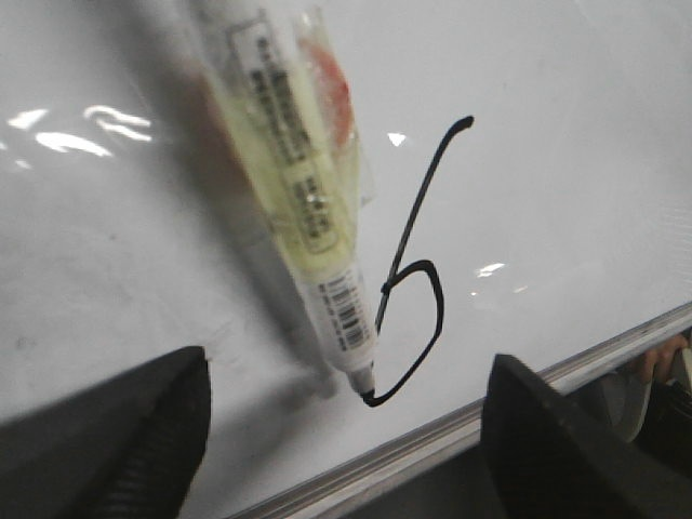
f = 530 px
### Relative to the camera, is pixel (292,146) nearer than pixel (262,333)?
Yes

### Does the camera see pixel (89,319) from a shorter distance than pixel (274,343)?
Yes

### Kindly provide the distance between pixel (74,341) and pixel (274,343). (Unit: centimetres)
5.7

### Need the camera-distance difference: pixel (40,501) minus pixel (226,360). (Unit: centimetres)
-9.5

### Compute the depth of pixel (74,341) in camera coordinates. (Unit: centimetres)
13.3

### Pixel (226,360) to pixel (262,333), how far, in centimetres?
1.4

